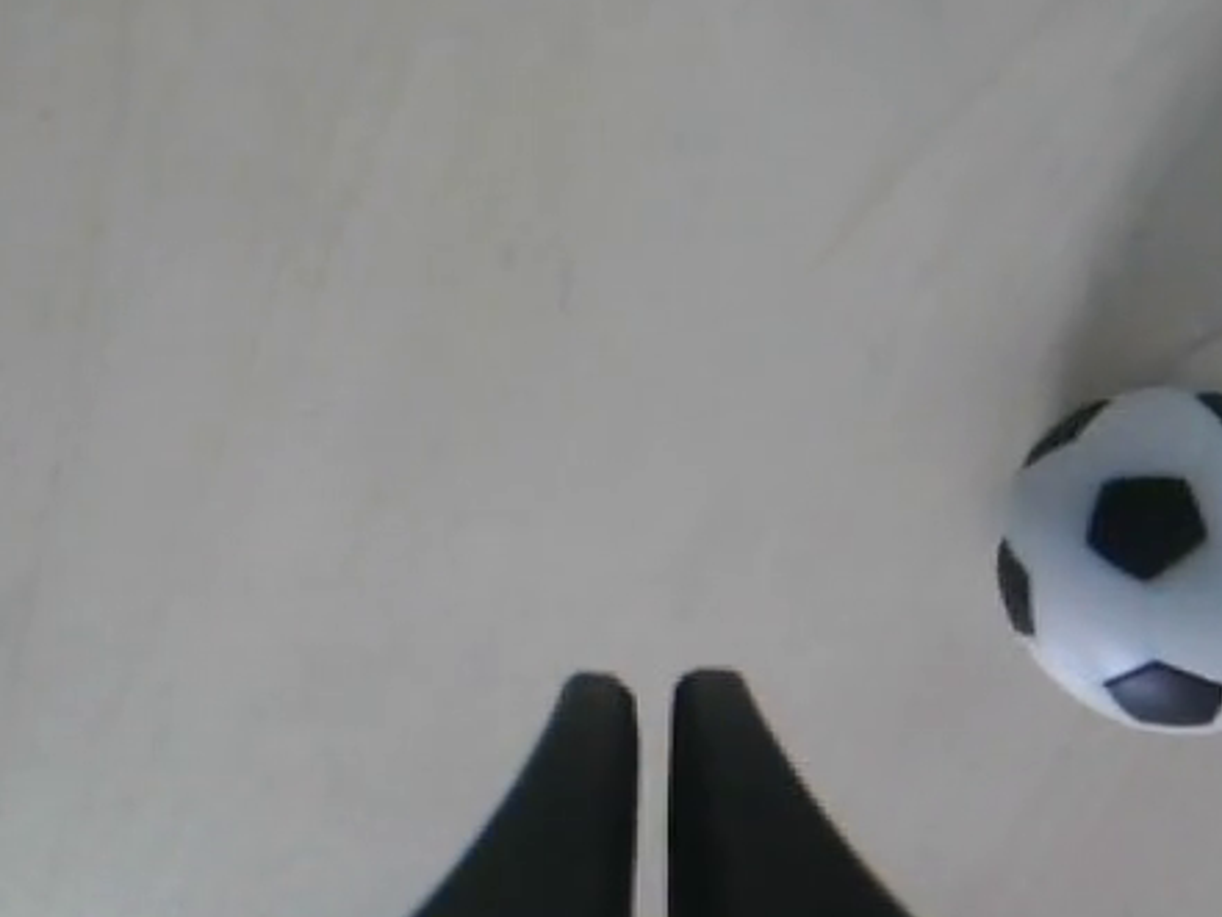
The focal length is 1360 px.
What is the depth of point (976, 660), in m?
0.169
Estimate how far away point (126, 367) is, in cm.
14.0
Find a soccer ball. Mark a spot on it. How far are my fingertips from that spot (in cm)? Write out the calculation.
Where the fingertips would meet: pixel (665, 772), depth ≈ 12.0 cm
Soccer ball: pixel (1179, 569), depth ≈ 12.6 cm
Ahead = object depth - fingertip depth = 12.6 - 12.0 = 0.6 cm
Right of the fingertips ≈ 4.7 cm
Down from the fingertips ≈ -1.7 cm
Straight-line distance = √(ahead² + right² + down²) = √(0.6² + 4.7² + (-1.7)²) = 5.0 cm
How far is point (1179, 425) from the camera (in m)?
0.132
